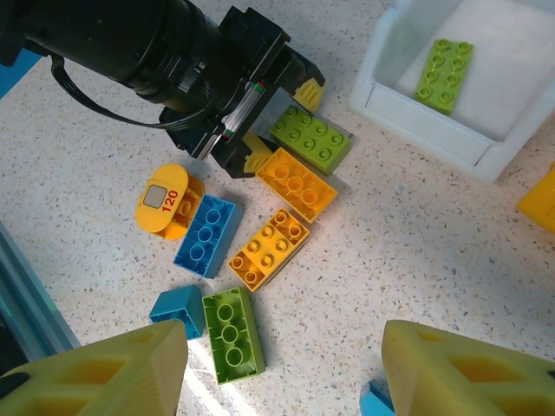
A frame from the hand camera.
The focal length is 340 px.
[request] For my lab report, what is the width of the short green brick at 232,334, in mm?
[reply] 36 mm.
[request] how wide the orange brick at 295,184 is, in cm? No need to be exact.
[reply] 3 cm.
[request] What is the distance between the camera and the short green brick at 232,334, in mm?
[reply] 254 mm.
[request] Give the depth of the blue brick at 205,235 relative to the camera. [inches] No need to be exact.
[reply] 11 in.
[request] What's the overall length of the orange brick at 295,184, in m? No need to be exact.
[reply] 0.06 m.
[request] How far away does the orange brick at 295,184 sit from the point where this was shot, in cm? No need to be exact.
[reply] 27 cm.
